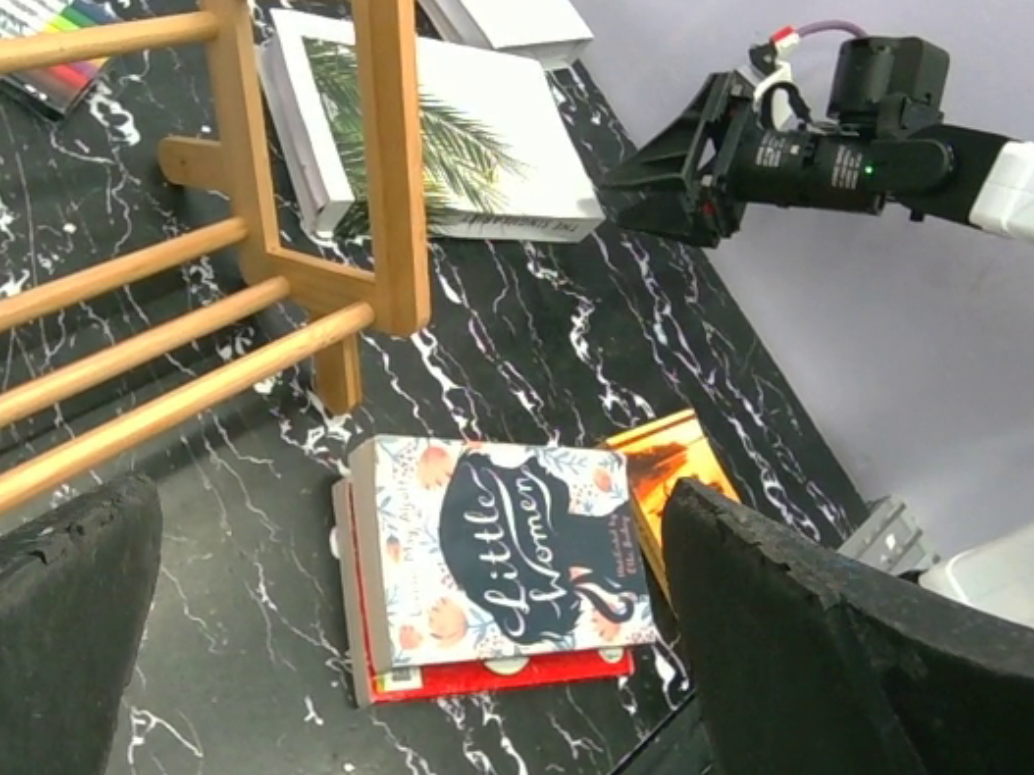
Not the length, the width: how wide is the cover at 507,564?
The cover at 507,564: about 12.6 cm.
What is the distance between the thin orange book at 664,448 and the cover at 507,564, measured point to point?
21.6 cm or so.
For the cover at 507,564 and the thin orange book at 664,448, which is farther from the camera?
The thin orange book, I'd say.
